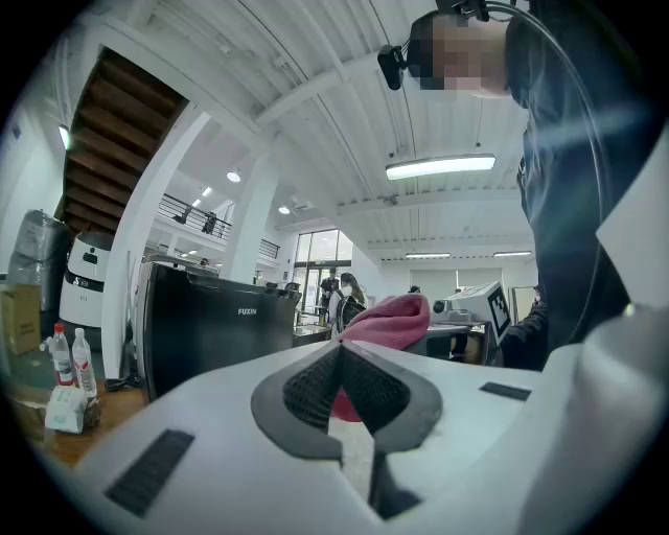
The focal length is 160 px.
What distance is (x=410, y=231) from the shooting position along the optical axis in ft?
11.289

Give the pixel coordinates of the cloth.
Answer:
(388, 324)

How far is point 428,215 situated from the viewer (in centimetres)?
274.5

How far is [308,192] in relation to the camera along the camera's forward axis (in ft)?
7.048

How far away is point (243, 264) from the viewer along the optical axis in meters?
1.186

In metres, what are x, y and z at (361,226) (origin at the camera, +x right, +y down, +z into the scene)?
(0.554, -0.856, 3.535)

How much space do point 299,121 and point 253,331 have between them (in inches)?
76.35

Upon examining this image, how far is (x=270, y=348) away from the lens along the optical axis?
412 millimetres

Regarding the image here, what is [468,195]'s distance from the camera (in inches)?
71.33

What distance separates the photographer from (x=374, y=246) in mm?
4305

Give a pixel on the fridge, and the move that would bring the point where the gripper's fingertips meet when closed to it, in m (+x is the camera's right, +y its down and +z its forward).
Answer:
[214, 324], offset (-0.264, 0.075, 0.162)

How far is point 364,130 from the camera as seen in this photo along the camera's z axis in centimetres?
136.6

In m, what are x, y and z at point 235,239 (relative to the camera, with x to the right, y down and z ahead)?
(-0.842, -0.199, 1.183)

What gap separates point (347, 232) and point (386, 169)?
76.73 inches

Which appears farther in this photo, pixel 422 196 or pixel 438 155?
pixel 422 196

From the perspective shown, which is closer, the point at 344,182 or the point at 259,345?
the point at 259,345

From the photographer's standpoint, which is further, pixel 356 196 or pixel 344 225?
pixel 344 225

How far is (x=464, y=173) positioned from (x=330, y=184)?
6.336 feet

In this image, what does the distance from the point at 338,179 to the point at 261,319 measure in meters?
2.287
